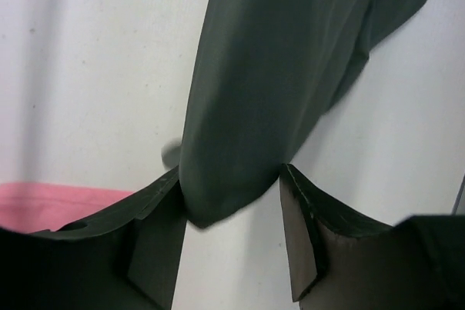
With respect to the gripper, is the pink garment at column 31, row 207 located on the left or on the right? Pretty sure it's left.
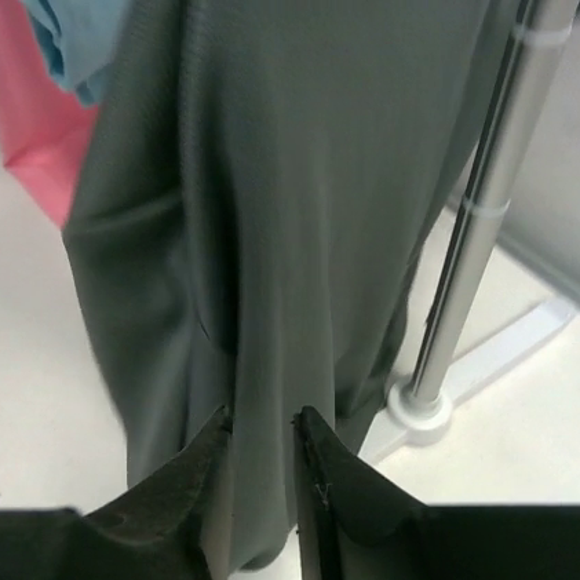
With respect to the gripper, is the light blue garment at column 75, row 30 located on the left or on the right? Pretty sure it's left.
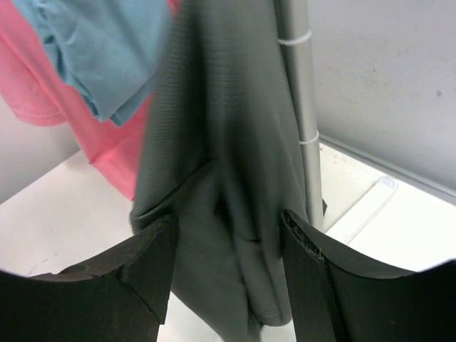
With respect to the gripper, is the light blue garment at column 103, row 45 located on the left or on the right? Pretty sure it's left.
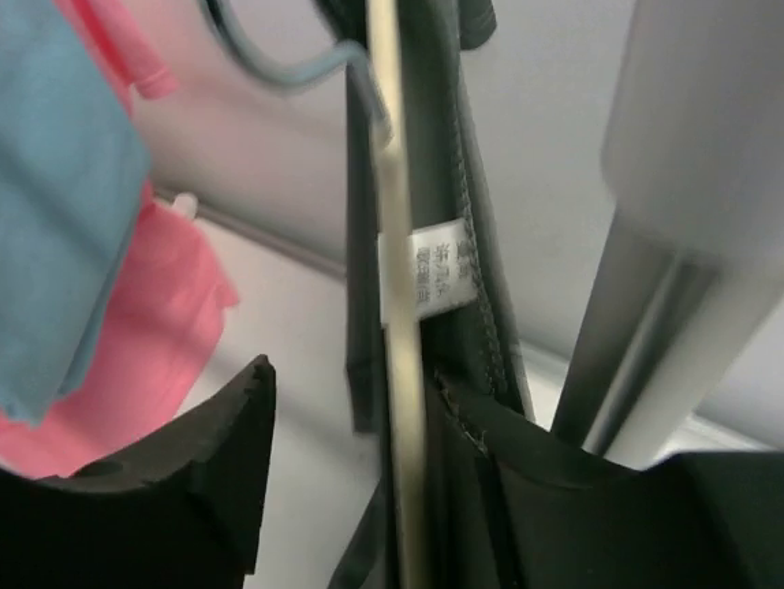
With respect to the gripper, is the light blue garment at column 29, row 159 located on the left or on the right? Pretty sure it's left.
